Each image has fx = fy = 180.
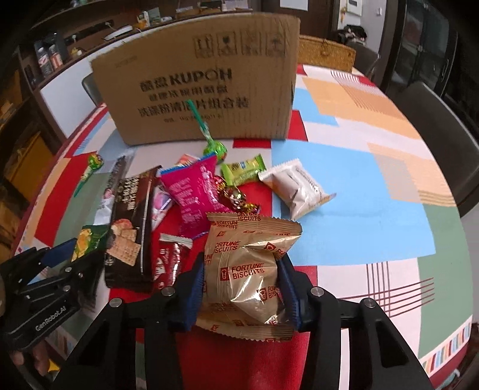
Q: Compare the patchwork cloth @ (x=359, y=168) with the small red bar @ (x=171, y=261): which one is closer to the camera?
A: The small red bar.
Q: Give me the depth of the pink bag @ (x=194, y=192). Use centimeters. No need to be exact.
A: About 14 cm.
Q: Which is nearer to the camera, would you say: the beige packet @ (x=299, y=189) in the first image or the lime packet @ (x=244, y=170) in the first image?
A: The beige packet.
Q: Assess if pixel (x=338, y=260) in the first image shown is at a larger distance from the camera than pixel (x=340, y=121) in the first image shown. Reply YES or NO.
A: NO.
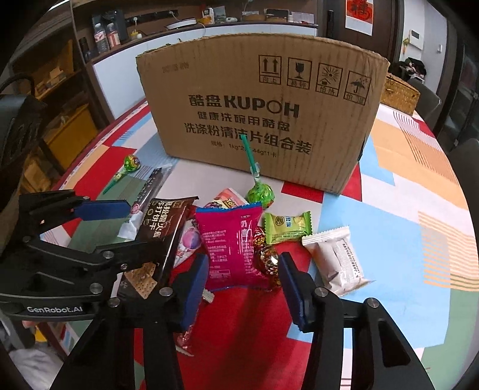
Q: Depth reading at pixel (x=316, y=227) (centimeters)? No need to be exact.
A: About 17 cm.
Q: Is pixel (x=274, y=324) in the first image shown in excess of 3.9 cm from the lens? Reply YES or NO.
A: YES.
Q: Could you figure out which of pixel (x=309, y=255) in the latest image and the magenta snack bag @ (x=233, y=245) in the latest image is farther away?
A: Pixel (x=309, y=255) in the latest image.
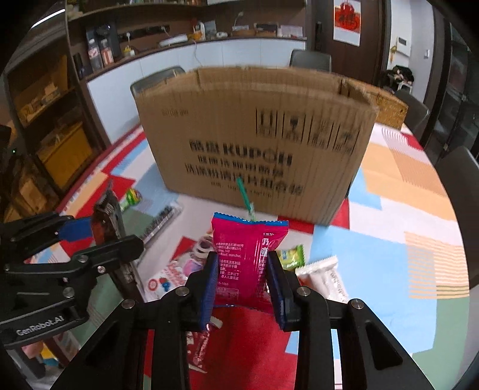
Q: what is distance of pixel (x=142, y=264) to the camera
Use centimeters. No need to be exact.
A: About 19 cm.
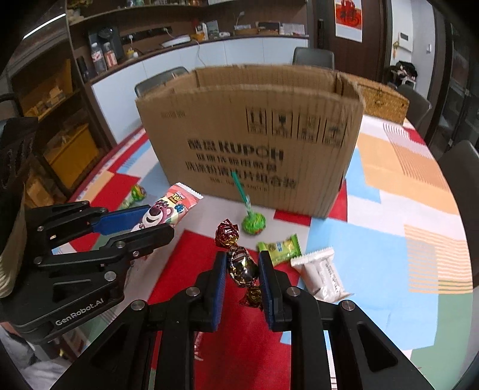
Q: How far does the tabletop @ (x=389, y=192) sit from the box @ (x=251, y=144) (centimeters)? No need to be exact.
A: About 24 cm.
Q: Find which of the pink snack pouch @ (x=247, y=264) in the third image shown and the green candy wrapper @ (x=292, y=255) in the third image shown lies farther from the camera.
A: The green candy wrapper.
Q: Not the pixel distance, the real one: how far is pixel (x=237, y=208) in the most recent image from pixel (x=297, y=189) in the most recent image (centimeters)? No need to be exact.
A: About 9 cm.
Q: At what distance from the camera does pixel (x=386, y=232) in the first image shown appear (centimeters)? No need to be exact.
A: About 15 cm.
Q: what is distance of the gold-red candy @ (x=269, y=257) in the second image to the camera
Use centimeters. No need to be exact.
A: About 14 cm.
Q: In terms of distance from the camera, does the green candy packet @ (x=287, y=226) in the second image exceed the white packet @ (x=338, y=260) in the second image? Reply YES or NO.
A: YES.
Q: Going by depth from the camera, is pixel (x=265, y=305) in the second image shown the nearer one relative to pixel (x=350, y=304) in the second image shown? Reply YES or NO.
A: NO.
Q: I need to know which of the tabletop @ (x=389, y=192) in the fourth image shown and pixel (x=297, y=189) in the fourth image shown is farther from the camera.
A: The tabletop @ (x=389, y=192) in the fourth image shown.
